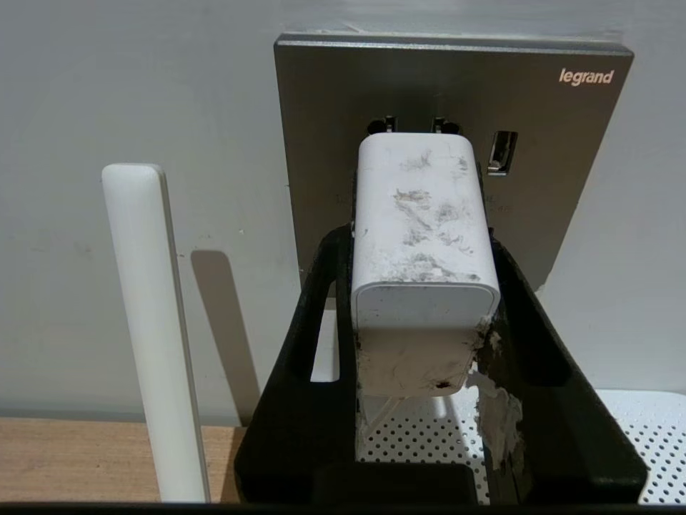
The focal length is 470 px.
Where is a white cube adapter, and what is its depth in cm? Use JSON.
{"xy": [425, 290], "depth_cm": 9.2}
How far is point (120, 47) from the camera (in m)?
0.12
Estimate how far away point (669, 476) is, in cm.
18.7
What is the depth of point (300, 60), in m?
0.11
